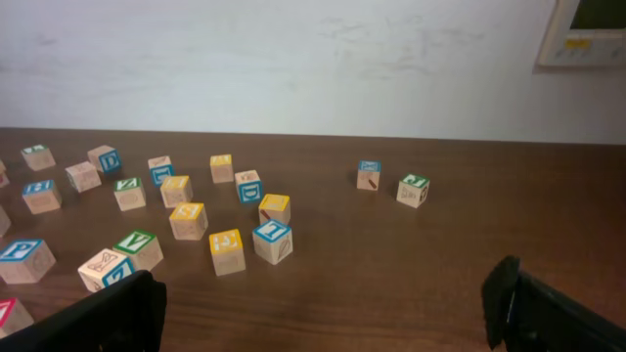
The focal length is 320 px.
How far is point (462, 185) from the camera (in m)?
0.48
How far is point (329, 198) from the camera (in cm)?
44.7
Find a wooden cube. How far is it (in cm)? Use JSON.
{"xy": [26, 258], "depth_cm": 30.4}
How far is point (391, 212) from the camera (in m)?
0.42
